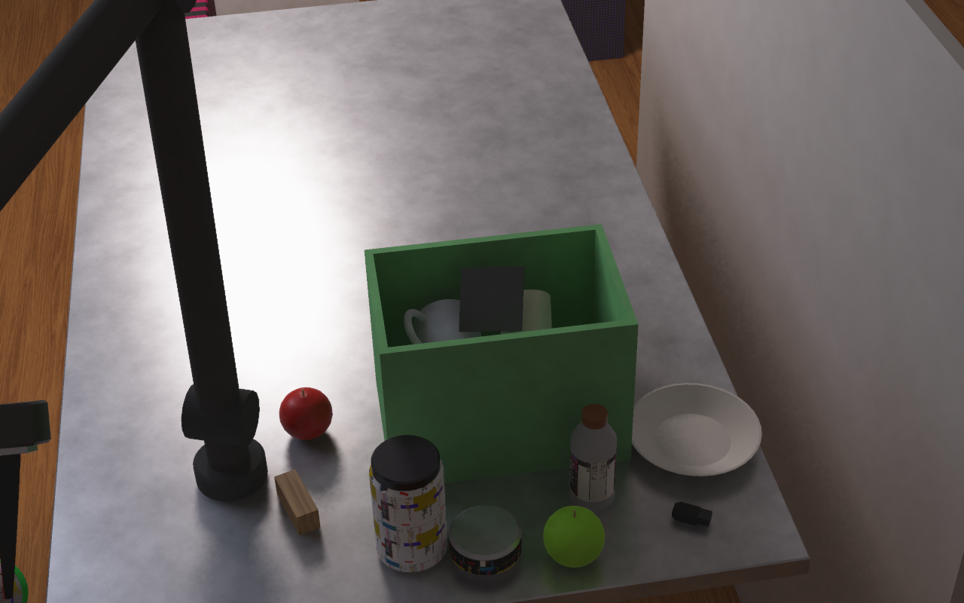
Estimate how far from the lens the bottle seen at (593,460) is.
173cm
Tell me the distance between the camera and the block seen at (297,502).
177cm
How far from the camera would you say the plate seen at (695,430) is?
189cm
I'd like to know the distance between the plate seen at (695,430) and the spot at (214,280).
65cm
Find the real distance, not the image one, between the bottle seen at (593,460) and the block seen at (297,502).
35cm
